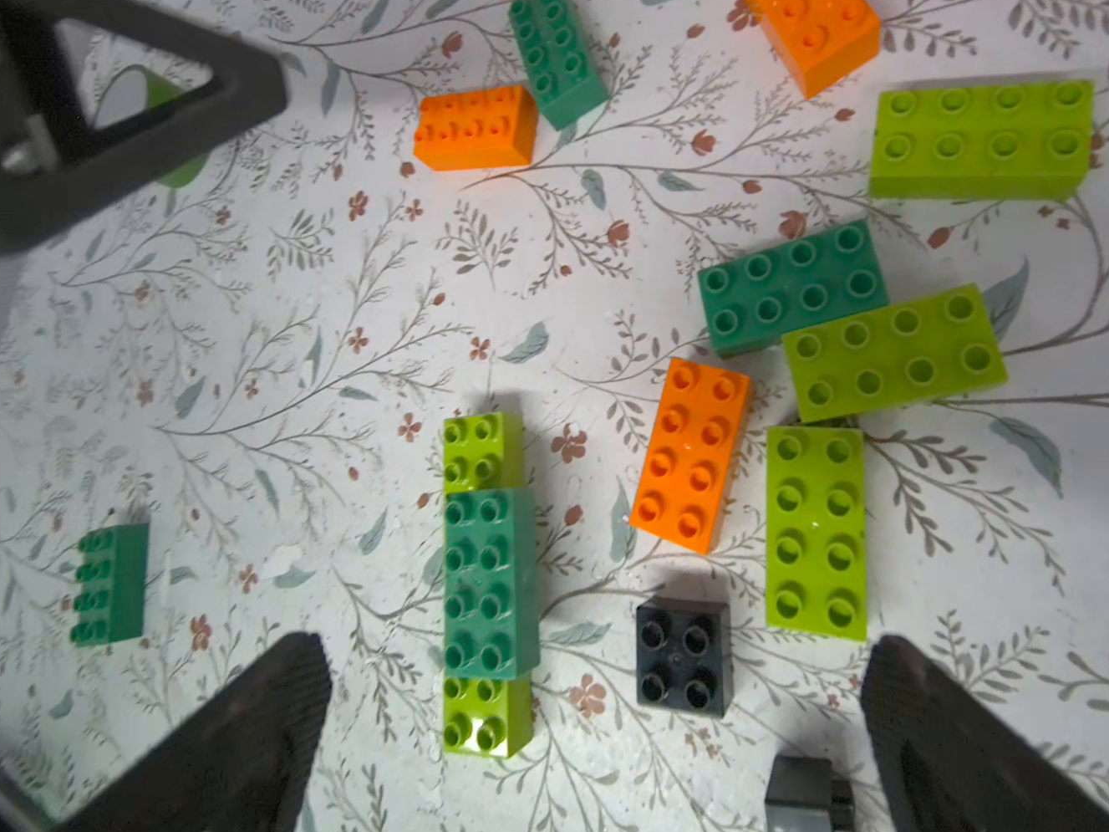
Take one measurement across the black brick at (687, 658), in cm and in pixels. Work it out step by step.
Physical span ≈ 3.3 cm
Edges: (636, 658), (725, 658)
Apparent span = 725 − 636 = 89 px
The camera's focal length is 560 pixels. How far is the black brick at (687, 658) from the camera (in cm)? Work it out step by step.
Distance = focal length × physical span / apparent span = 560 × 3.3 / 89 = 20.8 cm
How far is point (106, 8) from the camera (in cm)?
13.5
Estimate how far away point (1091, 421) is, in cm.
18.3
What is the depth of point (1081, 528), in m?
0.18
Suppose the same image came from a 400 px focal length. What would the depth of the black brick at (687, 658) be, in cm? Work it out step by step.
Distance = focal length × physical span / apparent span = 400 × 3.3 / 89 = 14.8 cm
